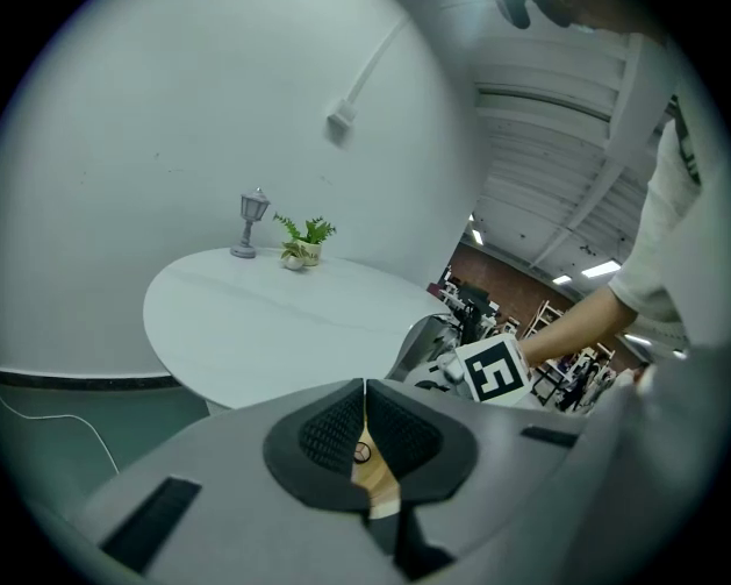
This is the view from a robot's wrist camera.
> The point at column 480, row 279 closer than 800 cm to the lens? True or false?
True
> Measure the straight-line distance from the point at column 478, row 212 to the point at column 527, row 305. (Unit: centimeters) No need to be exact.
Roughly 329 cm
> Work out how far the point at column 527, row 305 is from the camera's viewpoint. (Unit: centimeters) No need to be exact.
Roughly 424 cm
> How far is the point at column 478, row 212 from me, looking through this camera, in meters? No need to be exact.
Roughly 3.58 m
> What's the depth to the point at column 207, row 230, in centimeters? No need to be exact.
Roughly 45 cm
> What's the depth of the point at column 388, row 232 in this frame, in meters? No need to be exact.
Roughly 1.08 m
